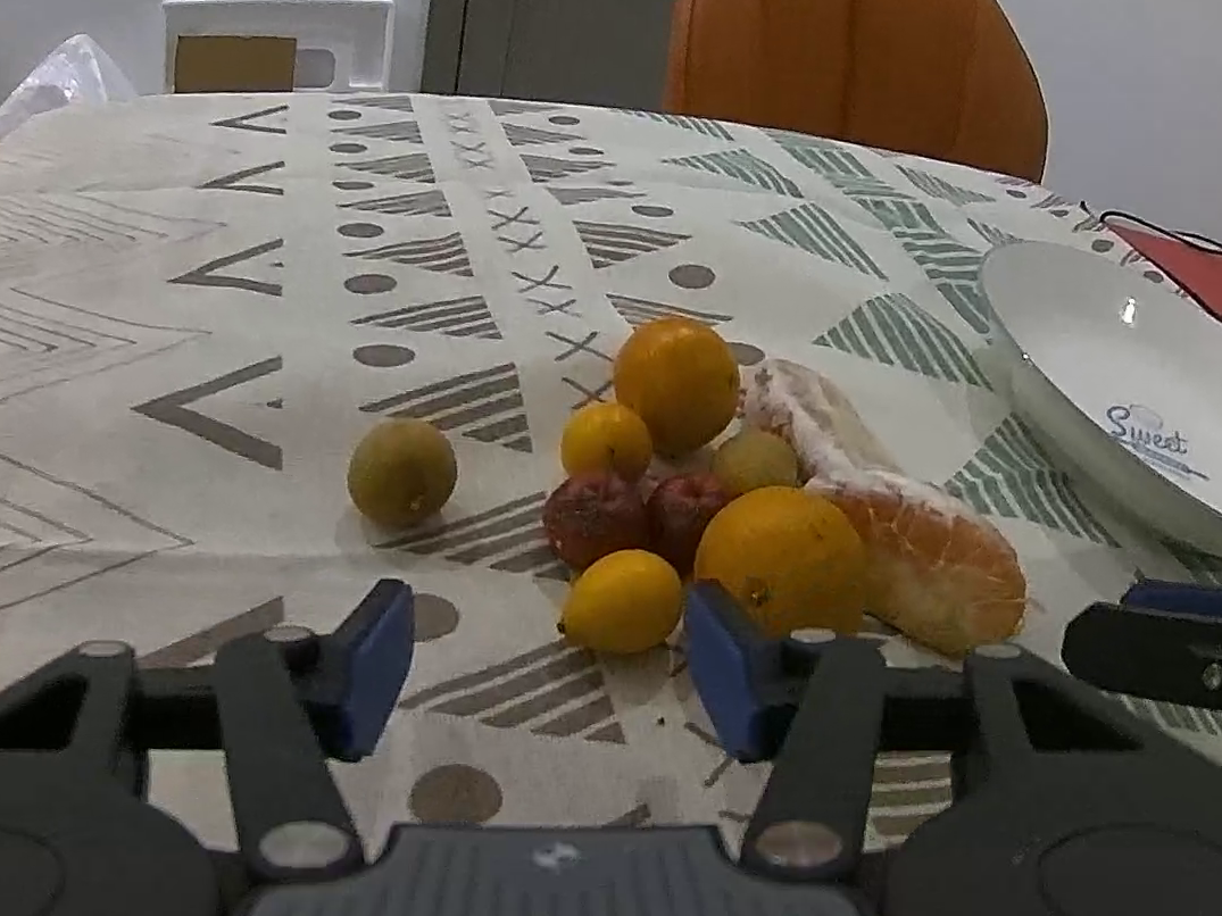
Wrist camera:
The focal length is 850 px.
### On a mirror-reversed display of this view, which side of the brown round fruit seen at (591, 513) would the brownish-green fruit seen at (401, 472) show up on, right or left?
right

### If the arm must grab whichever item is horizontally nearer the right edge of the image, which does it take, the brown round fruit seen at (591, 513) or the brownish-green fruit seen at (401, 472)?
the brown round fruit

